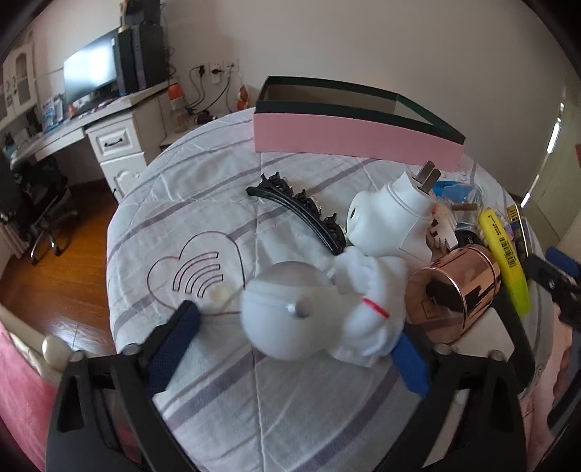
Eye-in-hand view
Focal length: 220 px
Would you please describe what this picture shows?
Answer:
A dark gripper reaches toward a rounded white object on a table with a patterned light cloth, with a pink and black box and a pile of assorted items behind it and a desk in the background.
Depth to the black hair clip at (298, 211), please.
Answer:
Approx. 15.9 cm.
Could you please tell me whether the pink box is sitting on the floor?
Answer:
No, it's on the table.
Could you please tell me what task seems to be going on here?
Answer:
Picking up a white object
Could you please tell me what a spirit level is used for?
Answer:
Checking whether a surface is level
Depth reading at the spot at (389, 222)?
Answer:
Approx. 11.3 cm.
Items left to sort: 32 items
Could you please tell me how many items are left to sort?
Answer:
32 items
